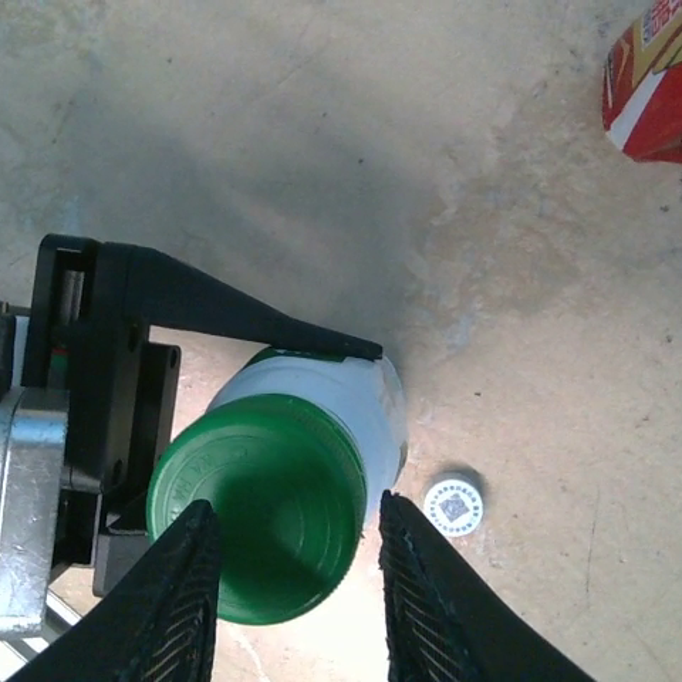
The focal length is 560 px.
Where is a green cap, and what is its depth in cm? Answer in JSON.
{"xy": [274, 465], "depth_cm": 9.7}
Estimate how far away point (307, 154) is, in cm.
30.3
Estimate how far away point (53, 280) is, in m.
0.15
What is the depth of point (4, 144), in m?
0.33
